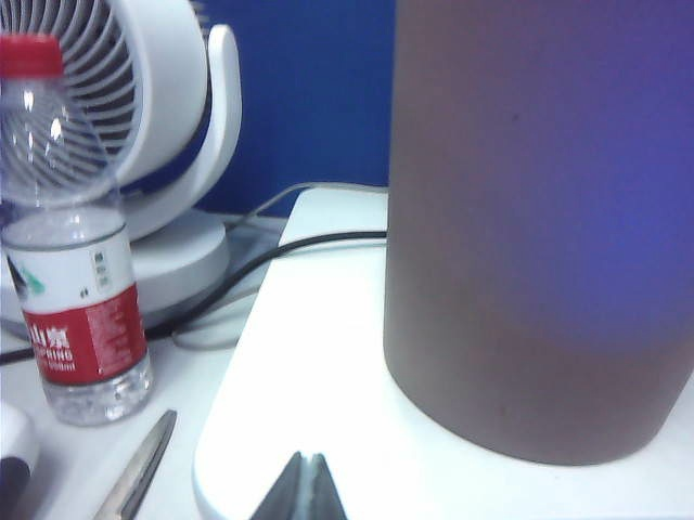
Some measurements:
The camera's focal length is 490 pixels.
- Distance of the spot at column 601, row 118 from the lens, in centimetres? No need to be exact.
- Approximately 16 cm.
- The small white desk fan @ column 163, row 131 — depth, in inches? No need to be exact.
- Approximately 14 in.
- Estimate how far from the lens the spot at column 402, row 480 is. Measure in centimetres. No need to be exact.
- Approximately 23 cm.
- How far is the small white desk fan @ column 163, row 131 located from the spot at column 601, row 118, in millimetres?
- Approximately 300 mm.
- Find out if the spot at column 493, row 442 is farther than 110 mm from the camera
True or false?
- True.
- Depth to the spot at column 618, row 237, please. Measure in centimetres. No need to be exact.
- Approximately 18 cm.
